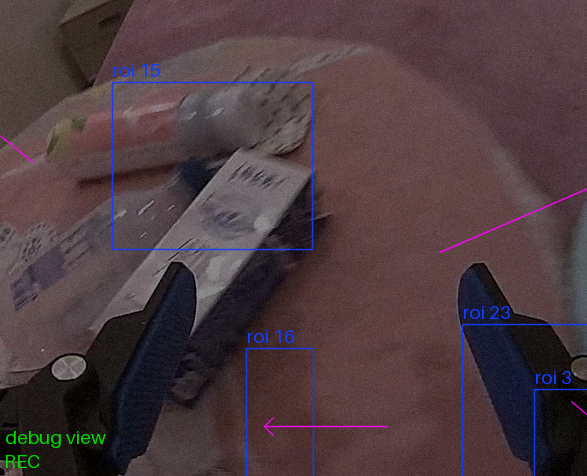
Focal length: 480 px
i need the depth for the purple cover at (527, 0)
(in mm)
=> about 685mm
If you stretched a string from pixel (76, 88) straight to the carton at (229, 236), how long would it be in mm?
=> about 2245mm
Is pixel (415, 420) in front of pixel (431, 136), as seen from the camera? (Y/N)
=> Y
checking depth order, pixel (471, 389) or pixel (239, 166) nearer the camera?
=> pixel (471, 389)
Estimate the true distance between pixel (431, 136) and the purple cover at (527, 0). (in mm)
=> about 622mm
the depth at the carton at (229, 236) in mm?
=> about 231mm
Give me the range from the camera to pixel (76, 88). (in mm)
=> about 2096mm
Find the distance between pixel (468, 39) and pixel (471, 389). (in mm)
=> about 630mm
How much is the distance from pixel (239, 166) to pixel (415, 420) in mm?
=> about 157mm
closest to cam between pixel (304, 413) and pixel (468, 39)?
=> pixel (304, 413)
